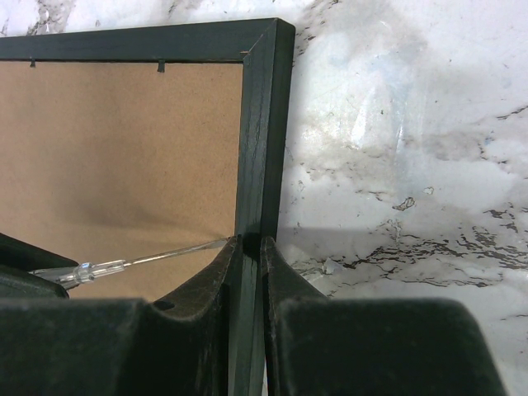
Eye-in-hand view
left or right from the jaws to the screwdriver - Left
fingertip plane to the brown backing board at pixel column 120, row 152 - 7.1 centimetres
the brown backing board offset from gripper (L/R) - 8.5 centimetres to the left
